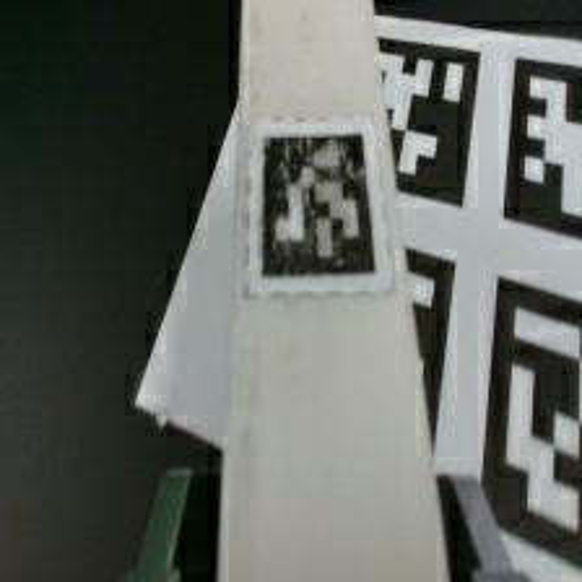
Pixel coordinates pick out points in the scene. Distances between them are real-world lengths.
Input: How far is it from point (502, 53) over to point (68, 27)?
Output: 23.1 centimeters
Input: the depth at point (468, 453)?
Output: 12.0 centimeters
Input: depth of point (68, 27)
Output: 24.1 centimeters
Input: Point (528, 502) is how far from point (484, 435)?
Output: 1.5 centimeters
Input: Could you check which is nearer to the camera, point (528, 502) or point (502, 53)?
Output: point (528, 502)
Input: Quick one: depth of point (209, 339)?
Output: 15.1 centimeters
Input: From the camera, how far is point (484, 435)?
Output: 12.1 centimeters
